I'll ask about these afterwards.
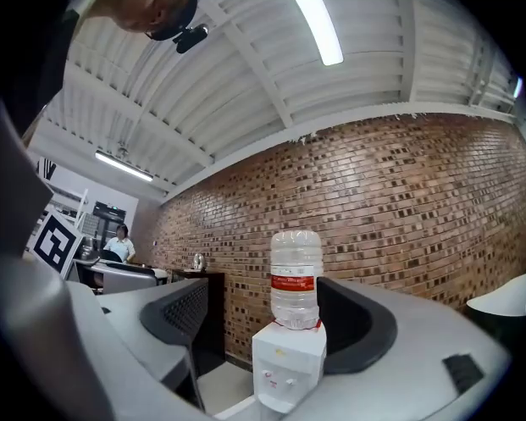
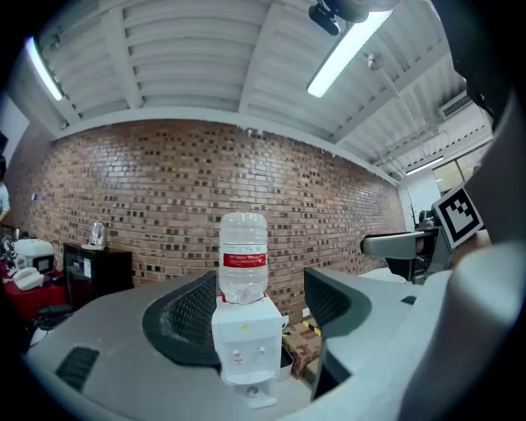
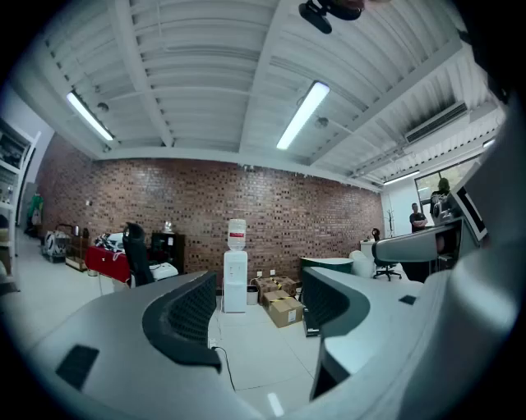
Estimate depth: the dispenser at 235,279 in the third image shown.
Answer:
1.48 m
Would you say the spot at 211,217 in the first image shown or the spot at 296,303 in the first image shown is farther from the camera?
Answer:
the spot at 211,217 in the first image shown
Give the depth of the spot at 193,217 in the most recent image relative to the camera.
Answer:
1.95 m
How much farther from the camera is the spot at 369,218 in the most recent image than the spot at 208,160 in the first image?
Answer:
1.13 m
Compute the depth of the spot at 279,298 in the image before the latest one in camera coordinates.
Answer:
0.99 m
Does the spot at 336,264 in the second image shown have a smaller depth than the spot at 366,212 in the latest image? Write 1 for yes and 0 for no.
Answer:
1
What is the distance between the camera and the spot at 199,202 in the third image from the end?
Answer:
1.86 m
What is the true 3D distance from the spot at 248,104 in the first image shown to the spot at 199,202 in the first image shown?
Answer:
1.53 m
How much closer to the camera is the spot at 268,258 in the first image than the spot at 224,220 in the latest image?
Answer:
1.03 m
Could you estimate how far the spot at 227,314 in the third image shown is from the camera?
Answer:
1.33 m
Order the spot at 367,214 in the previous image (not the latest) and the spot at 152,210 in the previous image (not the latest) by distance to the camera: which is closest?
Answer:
the spot at 152,210 in the previous image (not the latest)
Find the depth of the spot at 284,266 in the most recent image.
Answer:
2.24 m
